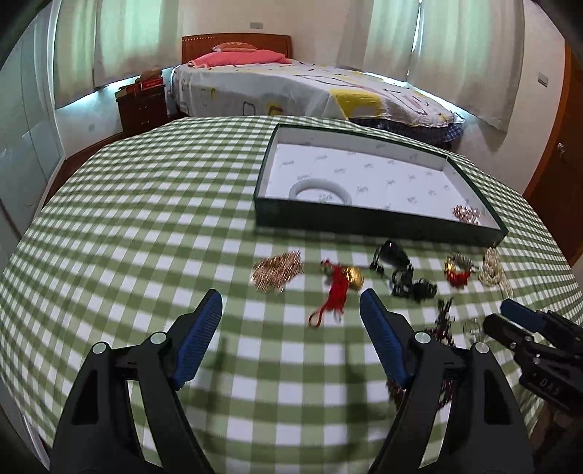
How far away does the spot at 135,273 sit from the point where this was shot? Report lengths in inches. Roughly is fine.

Estimated at 6 inches.

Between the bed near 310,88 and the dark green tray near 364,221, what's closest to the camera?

The dark green tray, it seems.

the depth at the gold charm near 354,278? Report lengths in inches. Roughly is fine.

I'd estimate 7 inches.

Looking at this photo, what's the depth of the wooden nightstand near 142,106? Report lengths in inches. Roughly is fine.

54 inches, roughly.

